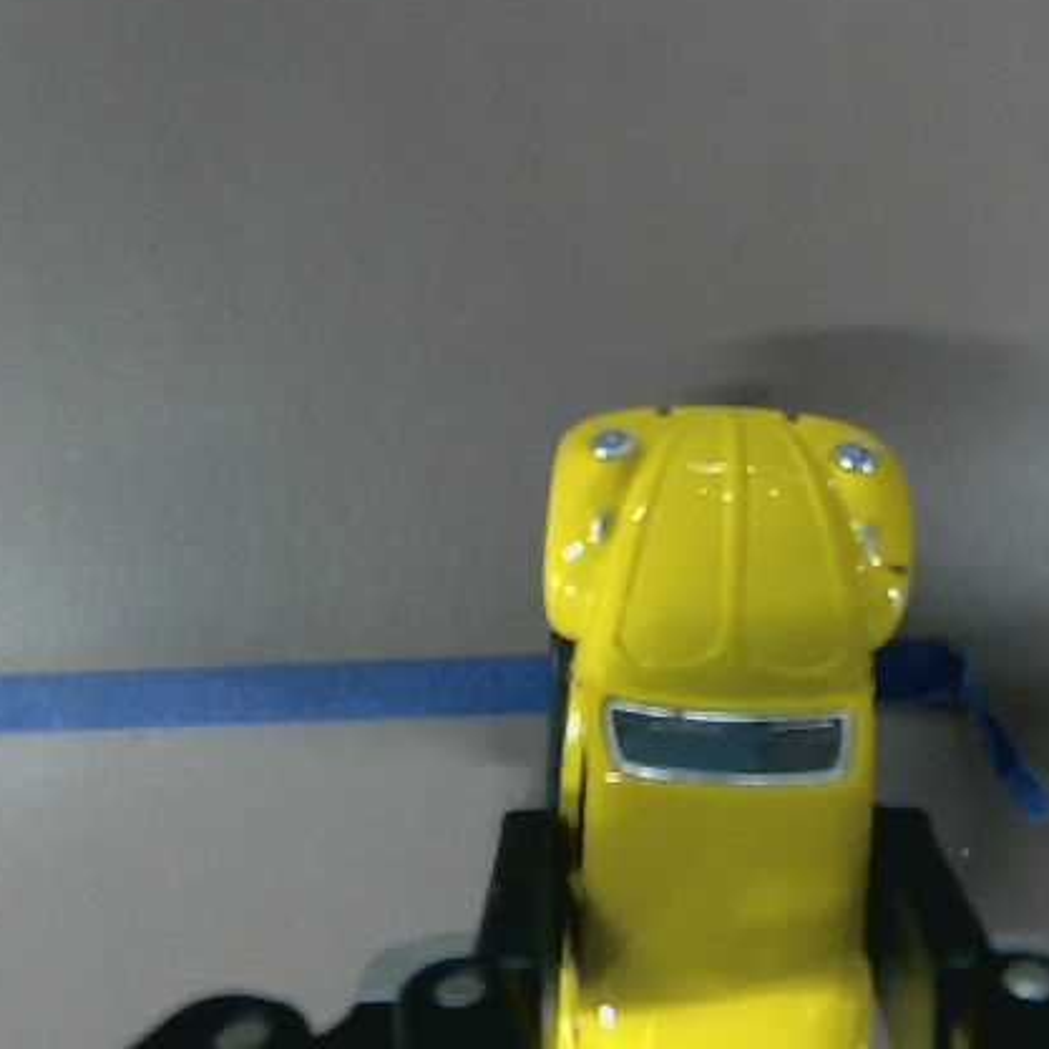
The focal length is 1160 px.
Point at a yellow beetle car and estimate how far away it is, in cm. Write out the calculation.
Position in the image: (715, 720)
Edge pixels: (564, 728), (871, 728)
Apparent size = 871 − 564 = 307 px
Real size ≈ 3.8 cm
Depth = focal length × real size ÷ apparent size = 1160 × 3.8 ÷ 307 = 14.4 cm
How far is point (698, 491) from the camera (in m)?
0.146
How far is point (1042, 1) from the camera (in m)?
0.179
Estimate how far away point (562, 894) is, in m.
0.145
